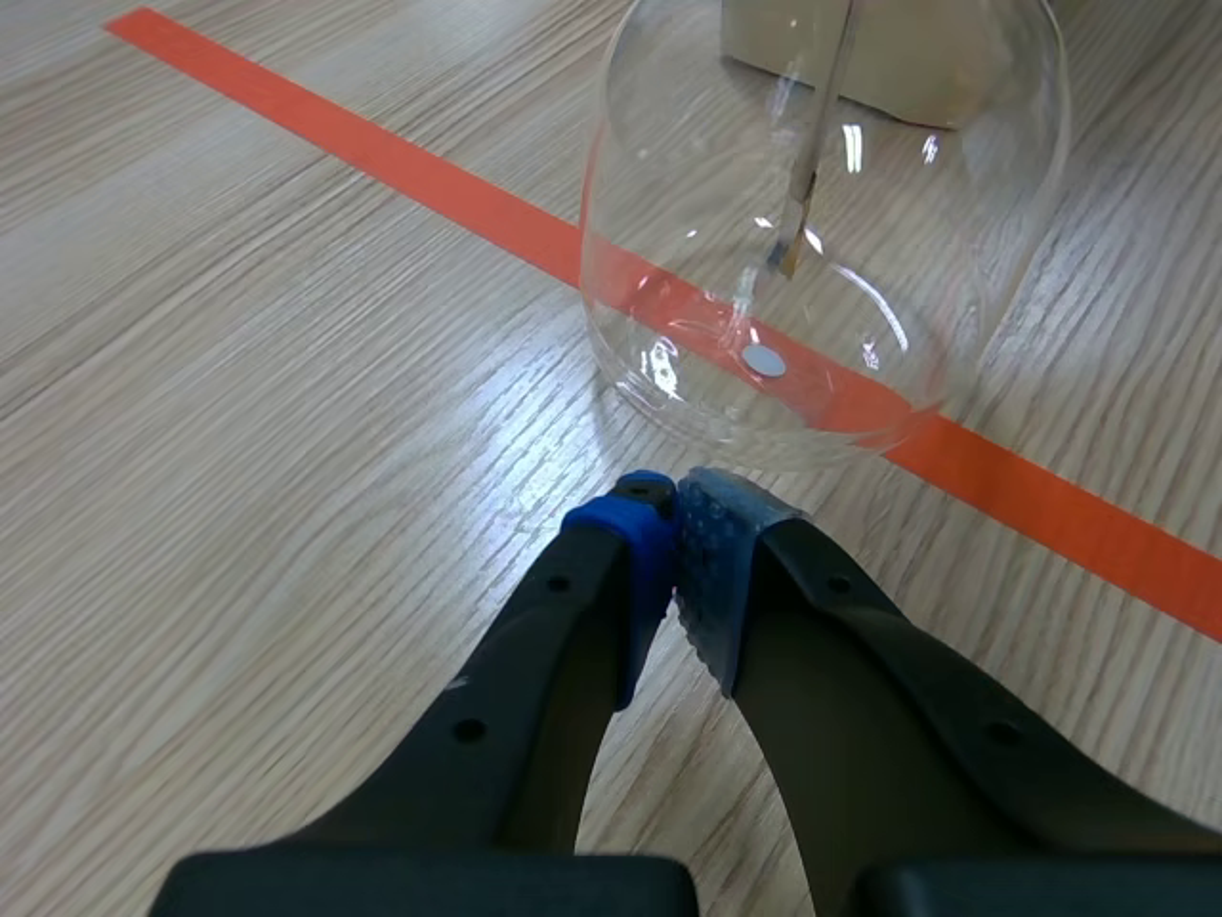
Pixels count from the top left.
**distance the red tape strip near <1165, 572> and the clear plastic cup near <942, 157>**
Approx. 14.7 cm

